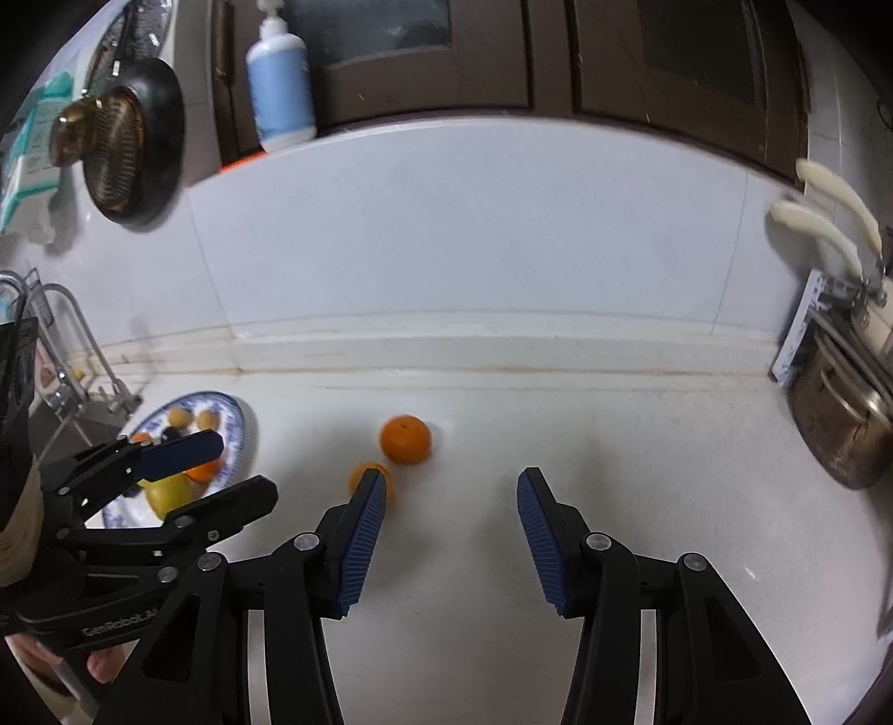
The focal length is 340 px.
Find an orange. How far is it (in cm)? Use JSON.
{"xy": [404, 439], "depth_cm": 25.9}
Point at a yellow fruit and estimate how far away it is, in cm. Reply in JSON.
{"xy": [166, 494], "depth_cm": 20.1}
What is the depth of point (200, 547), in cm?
8.8
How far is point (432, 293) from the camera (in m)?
0.33
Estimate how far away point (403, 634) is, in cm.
16.9
